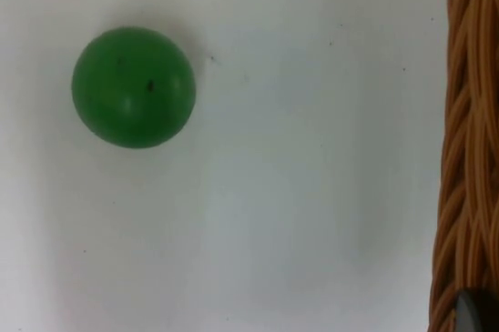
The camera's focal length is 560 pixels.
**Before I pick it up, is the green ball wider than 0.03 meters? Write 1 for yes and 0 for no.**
1

